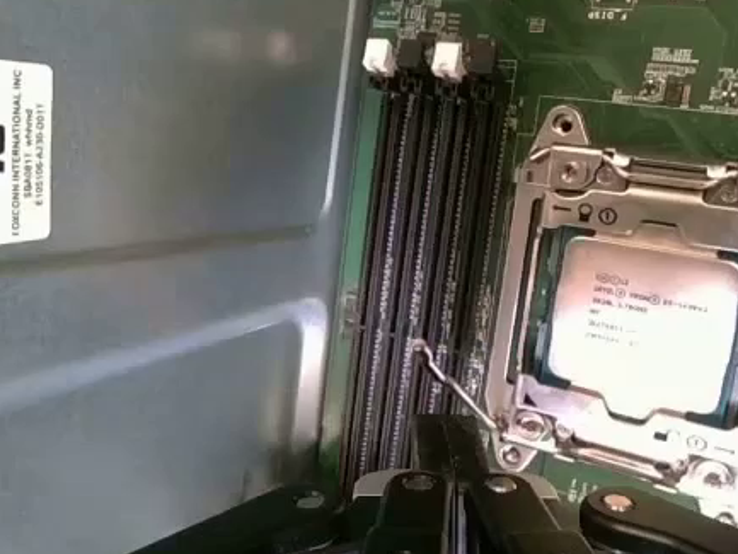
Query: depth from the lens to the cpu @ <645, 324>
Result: 16.6 centimetres.
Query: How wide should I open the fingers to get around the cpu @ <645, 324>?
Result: 4.3 centimetres.
